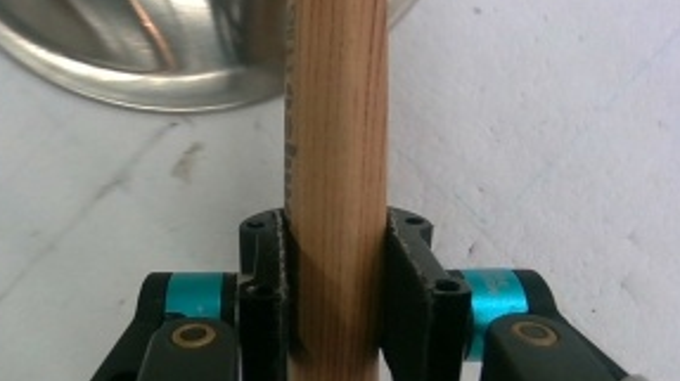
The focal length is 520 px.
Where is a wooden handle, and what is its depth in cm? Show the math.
Position in the image: (335, 121)
Opposite edges: (287, 181), (385, 181)
Size in the image = 385 - 287 = 98 px
Actual size ≈ 1.7 cm
Depth = focal length · actual size / size in the image = 520 · 1.7 / 98 = 9.0 cm
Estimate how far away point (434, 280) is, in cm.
7.4
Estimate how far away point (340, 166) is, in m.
0.09
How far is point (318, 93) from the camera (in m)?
0.09
